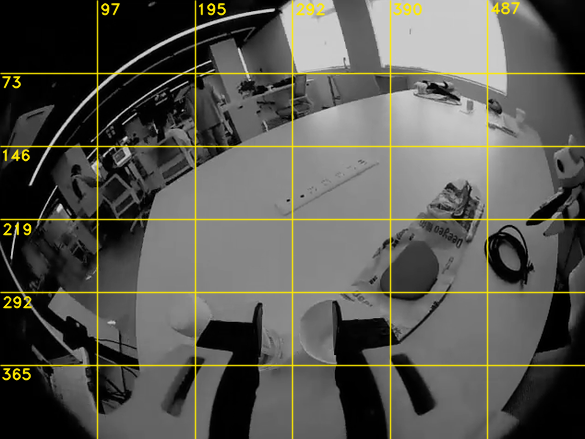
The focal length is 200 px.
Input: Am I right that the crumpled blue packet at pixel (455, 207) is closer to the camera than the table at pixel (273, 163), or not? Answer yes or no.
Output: yes
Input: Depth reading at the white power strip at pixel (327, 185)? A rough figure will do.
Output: 45 centimetres
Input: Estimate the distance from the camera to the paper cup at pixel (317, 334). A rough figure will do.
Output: 18 centimetres
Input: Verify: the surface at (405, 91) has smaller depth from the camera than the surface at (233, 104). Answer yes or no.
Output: yes
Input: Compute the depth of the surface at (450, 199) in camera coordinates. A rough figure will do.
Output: 30 centimetres
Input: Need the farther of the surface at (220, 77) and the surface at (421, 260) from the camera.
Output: the surface at (220, 77)
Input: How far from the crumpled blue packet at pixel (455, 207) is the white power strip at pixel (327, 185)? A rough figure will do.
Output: 29 centimetres
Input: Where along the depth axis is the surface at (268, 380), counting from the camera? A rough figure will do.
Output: 19 centimetres
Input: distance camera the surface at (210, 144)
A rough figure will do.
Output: 235 centimetres
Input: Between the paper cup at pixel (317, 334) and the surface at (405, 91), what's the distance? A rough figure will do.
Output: 168 centimetres
